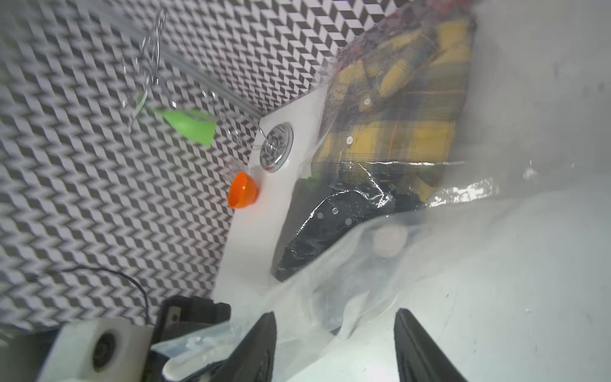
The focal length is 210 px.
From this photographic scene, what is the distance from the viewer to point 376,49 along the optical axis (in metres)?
0.374

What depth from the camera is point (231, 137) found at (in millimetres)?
800

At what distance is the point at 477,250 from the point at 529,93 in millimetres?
190

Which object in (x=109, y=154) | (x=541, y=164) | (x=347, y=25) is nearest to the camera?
(x=541, y=164)

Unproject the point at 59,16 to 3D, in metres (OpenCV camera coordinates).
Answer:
(-0.582, -0.386, 0.499)

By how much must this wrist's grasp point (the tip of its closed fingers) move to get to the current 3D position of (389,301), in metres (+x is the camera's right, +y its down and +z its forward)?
(0.106, 0.086, 0.196)

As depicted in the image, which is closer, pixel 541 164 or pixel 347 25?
pixel 541 164

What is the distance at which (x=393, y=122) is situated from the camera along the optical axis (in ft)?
0.963

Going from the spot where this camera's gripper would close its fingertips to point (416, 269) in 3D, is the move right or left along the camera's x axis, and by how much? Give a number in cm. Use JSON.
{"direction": "right", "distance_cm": 13.7}

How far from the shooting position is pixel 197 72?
0.681 metres

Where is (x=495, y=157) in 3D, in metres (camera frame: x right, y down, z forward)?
(0.229, -0.041, 0.261)

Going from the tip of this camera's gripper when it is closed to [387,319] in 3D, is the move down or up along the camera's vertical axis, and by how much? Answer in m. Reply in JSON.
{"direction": "down", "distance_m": 0.105}

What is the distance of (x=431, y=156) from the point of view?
0.261m

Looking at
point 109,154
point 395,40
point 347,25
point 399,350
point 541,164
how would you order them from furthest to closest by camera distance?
1. point 109,154
2. point 347,25
3. point 395,40
4. point 541,164
5. point 399,350

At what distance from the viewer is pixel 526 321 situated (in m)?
0.209

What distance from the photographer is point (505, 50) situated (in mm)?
284

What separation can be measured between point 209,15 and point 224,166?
418 mm

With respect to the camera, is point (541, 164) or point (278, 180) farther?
point (278, 180)

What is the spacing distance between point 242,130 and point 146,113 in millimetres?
297

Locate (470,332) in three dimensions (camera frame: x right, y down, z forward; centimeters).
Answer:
(17.7, 14.1, 23.3)

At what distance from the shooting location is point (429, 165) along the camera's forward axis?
26.1cm

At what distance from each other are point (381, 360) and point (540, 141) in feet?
1.014

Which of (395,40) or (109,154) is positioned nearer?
(395,40)

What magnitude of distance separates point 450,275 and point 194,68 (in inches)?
32.16

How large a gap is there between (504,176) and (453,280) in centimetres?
12.9

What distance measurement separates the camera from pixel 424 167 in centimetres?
26.6

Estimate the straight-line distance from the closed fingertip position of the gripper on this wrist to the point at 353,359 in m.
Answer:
0.273
